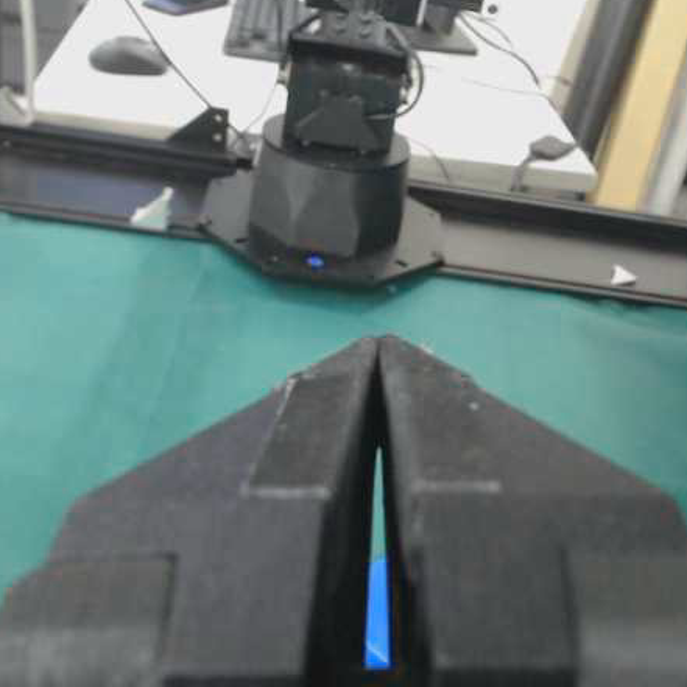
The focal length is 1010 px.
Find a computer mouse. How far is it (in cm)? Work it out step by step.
Pixel: (130, 53)
Opposite edges: (89, 56), (162, 56)
Apparent size = 162 - 89 = 73 px
Physical size ≈ 7.9 cm
Depth = focal length × physical size / apparent size = 1010 × 7.9 / 73 = 109.3 cm
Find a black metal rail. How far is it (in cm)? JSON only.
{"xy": [636, 274], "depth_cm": 86.6}
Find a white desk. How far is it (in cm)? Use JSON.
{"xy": [200, 56], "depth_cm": 120.5}
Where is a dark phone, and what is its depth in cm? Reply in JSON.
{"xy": [184, 2], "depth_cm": 140.1}
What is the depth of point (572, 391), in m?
0.685
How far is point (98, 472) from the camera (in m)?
0.529
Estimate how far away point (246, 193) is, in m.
0.846
